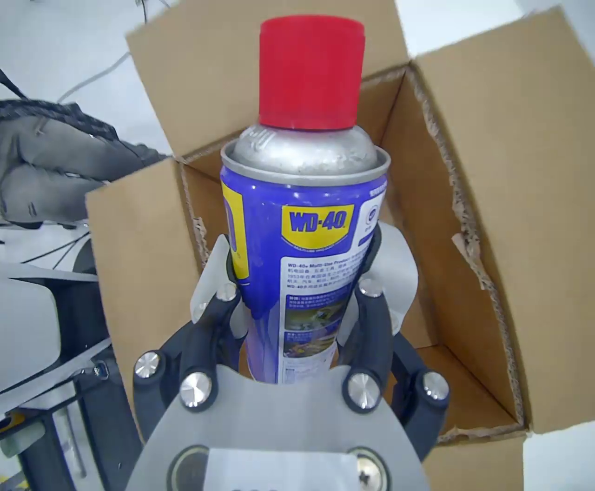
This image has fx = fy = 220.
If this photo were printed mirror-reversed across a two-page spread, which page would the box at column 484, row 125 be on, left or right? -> Left
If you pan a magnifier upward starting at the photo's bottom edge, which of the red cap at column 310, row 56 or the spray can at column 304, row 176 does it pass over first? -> The spray can
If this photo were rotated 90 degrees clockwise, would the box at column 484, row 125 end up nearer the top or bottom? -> Bottom
